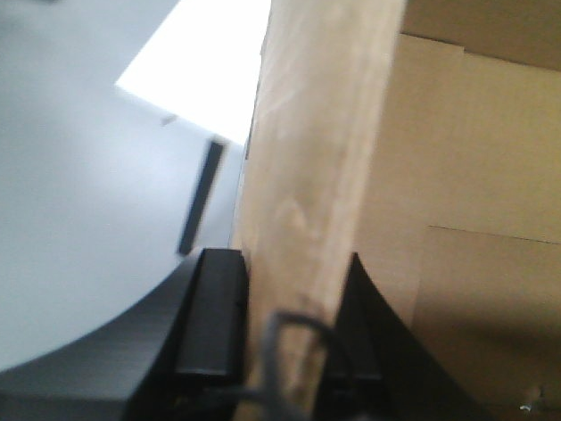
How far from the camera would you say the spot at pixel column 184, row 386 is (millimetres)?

Its depth is about 76 mm.

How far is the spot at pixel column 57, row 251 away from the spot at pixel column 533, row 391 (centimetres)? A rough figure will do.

Roughly 119 cm.

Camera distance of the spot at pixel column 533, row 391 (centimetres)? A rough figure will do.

About 35 cm from the camera.

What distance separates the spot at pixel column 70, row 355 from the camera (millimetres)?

The depth is 68 mm.

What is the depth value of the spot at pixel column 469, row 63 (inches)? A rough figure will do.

Somewhere near 13 in.

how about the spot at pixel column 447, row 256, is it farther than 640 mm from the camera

No.

